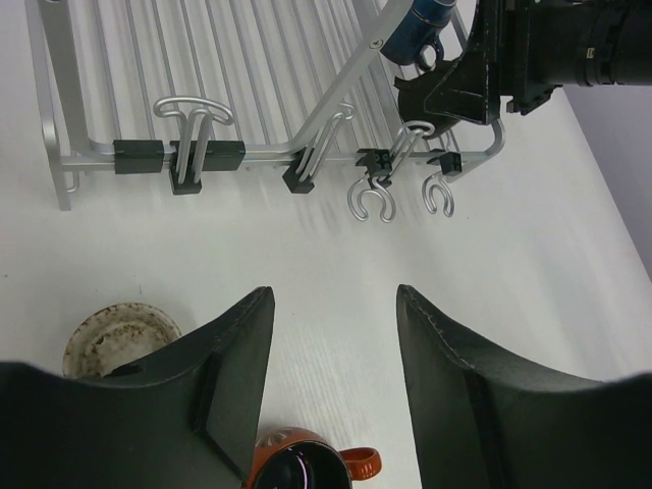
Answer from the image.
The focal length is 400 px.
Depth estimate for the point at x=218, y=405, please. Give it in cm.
8.3 cm
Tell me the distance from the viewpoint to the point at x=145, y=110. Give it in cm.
32.5 cm
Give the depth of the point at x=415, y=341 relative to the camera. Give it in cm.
11.4 cm
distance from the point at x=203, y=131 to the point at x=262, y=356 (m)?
0.174 m
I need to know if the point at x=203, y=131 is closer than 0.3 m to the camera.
Yes
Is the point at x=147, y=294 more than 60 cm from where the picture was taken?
No
